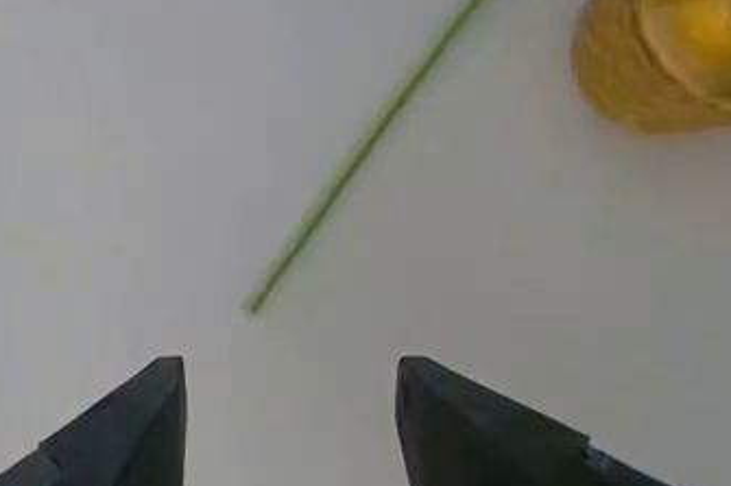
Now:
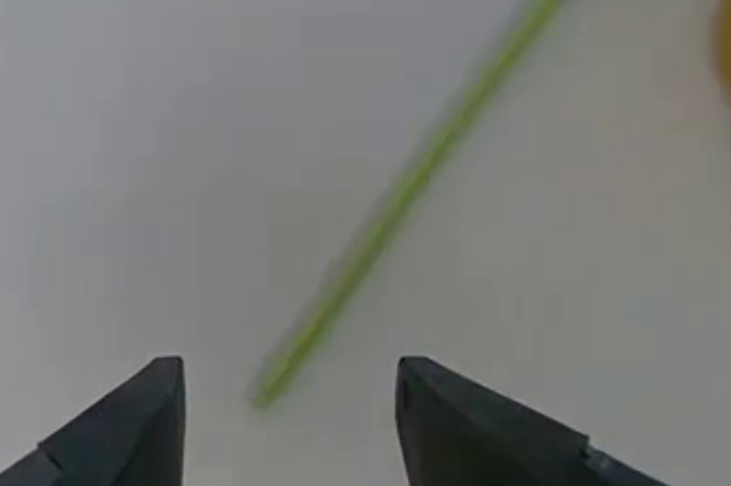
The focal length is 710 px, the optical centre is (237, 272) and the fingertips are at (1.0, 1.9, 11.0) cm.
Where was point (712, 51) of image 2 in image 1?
[571, 69]
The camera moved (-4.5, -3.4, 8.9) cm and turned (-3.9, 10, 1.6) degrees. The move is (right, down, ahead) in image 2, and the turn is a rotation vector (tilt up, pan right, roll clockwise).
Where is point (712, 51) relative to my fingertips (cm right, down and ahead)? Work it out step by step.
In image 1: (571, 69)
Lens distortion: small
With the camera's turn undone = (571, 69) rotated by (3.9, -10, -1.6) degrees = (429, 23)
Parallax in x = 429 − 712 = -283 px
Pixels from centre = 429 − 237 = 192 px
Depth = (focal length × move right − pixels from centre × move ahead) ÷ parallax = (710 × (-4.5) − 192 × 8.9) ÷ (-283) = (-3195 − 1708.8) ÷ (-283) = -4903.8 ÷ (-283) = 17.3 cm
Right of the camera ≈ 11.8 cm
Down from the camera ≈ -5.5 cm
From the fingertips = (right, down, depth) − fingertips = (11.8, -5.5, 17.3) − (1.0, 1.9, 11.0) = (10.8, -7.4, 6.3) cm
If I closed now, would that point be between the fingertips? no
